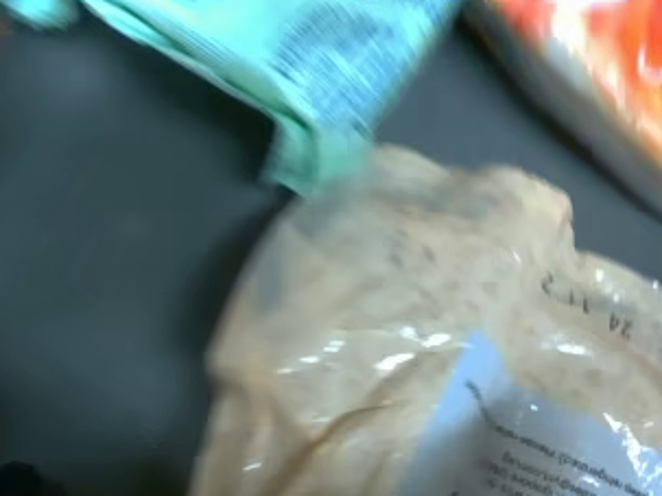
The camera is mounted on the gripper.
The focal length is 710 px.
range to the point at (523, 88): 6.2 in
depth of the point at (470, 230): 5.3 in
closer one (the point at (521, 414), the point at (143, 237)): The point at (521, 414)
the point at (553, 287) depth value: 5.4 in
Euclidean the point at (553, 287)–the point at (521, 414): 1.1 in
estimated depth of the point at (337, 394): 4.8 in
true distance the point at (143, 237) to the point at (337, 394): 2.4 in
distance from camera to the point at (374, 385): 4.8 in
